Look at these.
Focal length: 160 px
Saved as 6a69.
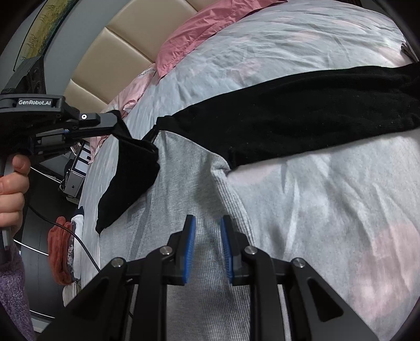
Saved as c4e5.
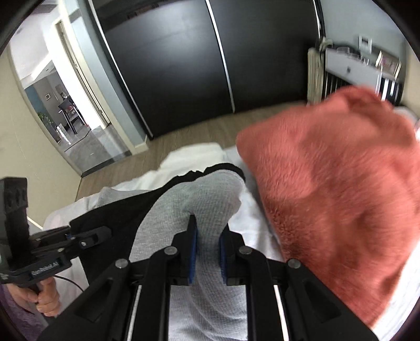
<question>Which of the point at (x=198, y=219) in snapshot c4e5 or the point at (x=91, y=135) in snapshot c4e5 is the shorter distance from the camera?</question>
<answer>The point at (x=198, y=219) in snapshot c4e5.</answer>
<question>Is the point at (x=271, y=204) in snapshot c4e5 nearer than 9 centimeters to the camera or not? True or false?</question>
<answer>false</answer>
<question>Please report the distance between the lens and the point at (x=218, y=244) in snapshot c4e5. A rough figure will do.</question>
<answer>About 10 centimeters.</answer>
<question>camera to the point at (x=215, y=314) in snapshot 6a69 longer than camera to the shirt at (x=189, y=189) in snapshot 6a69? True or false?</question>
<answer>false</answer>
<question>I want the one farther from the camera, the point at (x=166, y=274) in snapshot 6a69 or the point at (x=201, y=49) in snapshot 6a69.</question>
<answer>I'd go with the point at (x=201, y=49) in snapshot 6a69.</answer>
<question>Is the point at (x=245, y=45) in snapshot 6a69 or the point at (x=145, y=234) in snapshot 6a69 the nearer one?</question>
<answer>The point at (x=145, y=234) in snapshot 6a69 is nearer.</answer>
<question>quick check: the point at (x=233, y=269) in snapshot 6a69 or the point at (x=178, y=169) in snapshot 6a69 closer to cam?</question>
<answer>The point at (x=233, y=269) in snapshot 6a69, I think.</answer>
